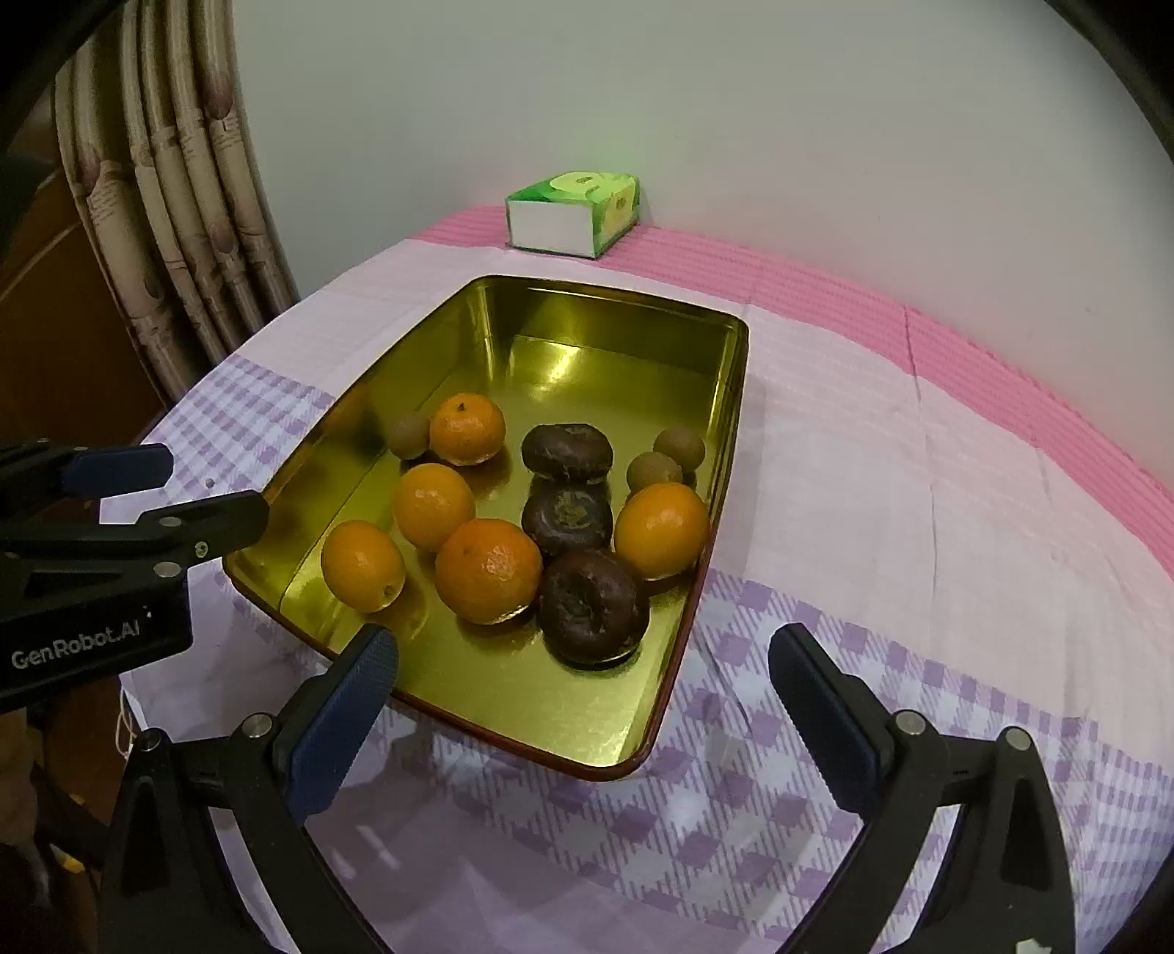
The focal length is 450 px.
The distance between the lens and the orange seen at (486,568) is 15.6 centimetres.
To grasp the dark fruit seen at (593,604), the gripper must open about 4.0 centimetres.
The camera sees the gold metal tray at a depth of 28.1 centimetres.
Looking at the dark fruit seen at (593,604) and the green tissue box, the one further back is the green tissue box.
